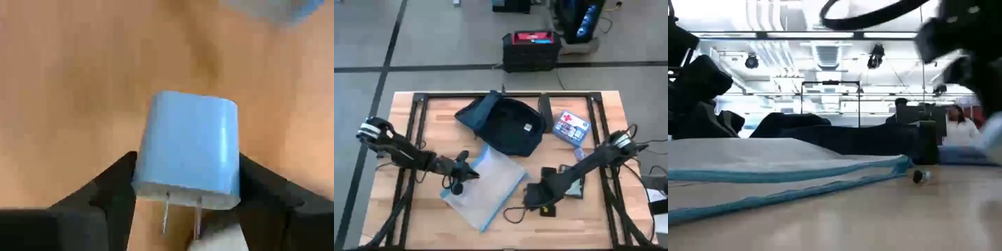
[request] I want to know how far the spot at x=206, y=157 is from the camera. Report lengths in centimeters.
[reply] 8
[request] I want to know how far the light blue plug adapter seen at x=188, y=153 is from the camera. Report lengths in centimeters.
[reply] 8
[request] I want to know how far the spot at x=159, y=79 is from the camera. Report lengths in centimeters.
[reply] 14
